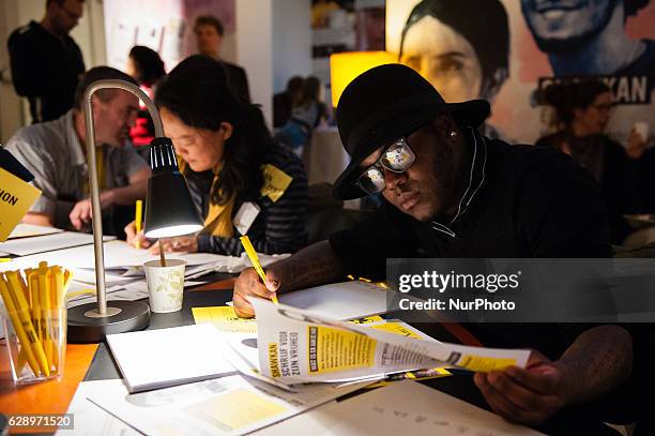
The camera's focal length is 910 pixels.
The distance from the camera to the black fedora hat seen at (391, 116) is 153.0 centimetres.
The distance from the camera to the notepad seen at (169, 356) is 135.1 centimetres.
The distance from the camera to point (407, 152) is 155.7 centimetres.
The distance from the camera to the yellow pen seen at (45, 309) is 129.0 centimetres.
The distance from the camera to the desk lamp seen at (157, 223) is 141.1 centimetres.
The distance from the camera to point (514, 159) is 163.0 centimetres.
